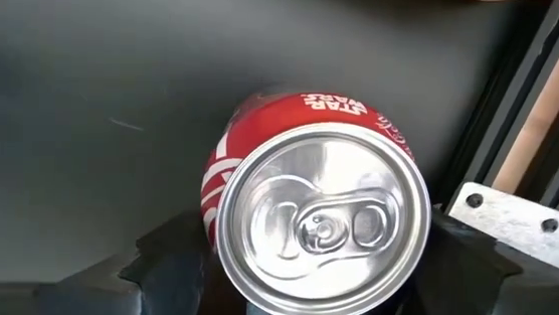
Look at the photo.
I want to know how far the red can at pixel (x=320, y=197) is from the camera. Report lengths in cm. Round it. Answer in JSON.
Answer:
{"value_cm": 8}
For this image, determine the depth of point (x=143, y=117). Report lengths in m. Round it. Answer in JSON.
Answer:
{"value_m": 0.19}
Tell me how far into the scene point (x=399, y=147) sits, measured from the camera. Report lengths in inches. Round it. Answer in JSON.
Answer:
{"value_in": 3}
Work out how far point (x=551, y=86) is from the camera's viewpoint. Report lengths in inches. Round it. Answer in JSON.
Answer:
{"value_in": 8}
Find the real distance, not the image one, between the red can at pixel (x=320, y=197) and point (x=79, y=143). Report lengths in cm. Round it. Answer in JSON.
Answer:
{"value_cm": 17}
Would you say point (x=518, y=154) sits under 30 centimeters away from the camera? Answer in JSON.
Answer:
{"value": true}
